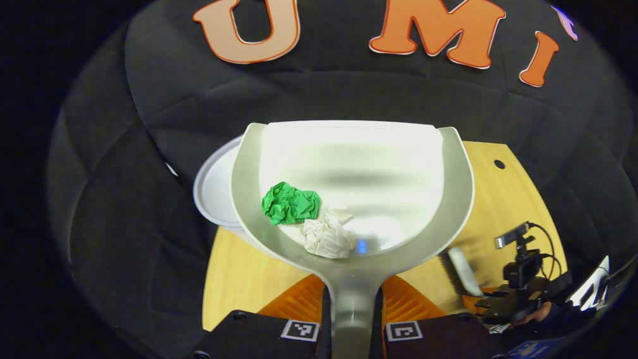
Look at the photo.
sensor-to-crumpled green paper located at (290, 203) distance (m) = 0.161
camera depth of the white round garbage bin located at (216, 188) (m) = 0.338
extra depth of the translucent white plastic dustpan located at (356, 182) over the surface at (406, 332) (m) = 0.112
